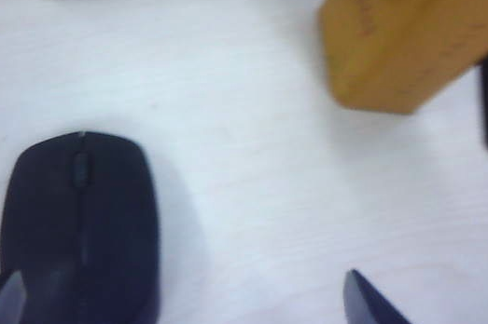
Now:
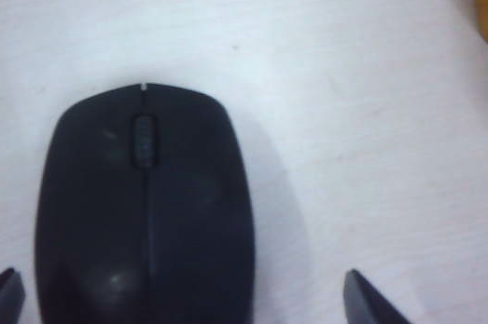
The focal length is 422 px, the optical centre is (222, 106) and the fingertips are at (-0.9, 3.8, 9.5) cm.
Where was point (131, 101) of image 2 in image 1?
[73, 143]
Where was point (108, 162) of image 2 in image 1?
[54, 185]
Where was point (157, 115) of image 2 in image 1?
[92, 152]
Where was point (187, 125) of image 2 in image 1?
[113, 159]
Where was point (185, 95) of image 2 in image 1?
[112, 139]
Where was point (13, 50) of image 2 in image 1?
out of view
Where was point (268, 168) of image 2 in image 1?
[175, 193]
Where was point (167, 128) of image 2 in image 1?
[98, 161]
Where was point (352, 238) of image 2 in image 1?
[237, 242]
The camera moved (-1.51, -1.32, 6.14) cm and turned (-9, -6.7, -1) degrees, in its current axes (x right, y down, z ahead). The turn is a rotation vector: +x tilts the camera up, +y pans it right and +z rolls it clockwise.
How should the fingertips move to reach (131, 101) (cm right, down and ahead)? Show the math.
Same point in image 1: (73, 143)
Lens distortion: small
Without the rotation = (73, 143) rotated by (9, 6.7, 1) degrees = (127, 74)
Shift in y = 74 − 101 = -27 px
Pixels from centre = 74 − 106 = -32 px
Depth = (focal length × move down − pixels from centre × move ahead) ÷ shift = (422 × (-1.32) − (-32) × 6.14) ÷ (-27) = (-557.04 − (-196.48)) ÷ (-27) = -360.56 ÷ (-27) = 13.4 cm
Right of the camera = (x − centre x) × depth ÷ focal length = (131 − 222) × 13.4 ÷ 422 = -2.9 cm
Down from the camera = (y − centre y) × depth ÷ focal length = (101 − 106) × 13.4 ÷ 422 = -0.2 cm
From the fingertips = (right, down, depth) − fingertips = (-2.9, -0.2, 13.4) − (-0.9, 3.8, 9.5) = (-2.0, -4.0, 3.9) cm
Is that point where the fingertips would close? no
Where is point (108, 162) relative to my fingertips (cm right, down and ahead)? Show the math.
Same point in image 1: (54, 185)
Lens distortion: small
Without the rotation = (54, 185) rotated by (9, 6.7, 1) degrees = (110, 114)
Shift in y = 114 − 162 = -48 px
Pixels from centre = 114 − 106 = 8 px
Depth = (focal length × move down − pixels from centre × move ahead) ÷ shift = (422 × (-1.32) − 8 × 6.14) ÷ (-48) = (-557.04 − 49.12) ÷ (-48) = -606.16 ÷ (-48) = 12.6 cm
Right of the camera = (x − centre x) × depth ÷ focal length = (108 − 222) × 12.6 ÷ 422 = -3.4 cm
Down from the camera = (y − centre y) × depth ÷ focal length = (162 − 106) × 12.6 ÷ 422 = 1.7 cm
From the fingertips = (right, down, depth) − fingertips = (-3.4, 1.7, 12.6) − (-0.9, 3.8, 9.5) = (-2.5, -2.1, 3.1) cm
Is that point where the fingertips would close? no
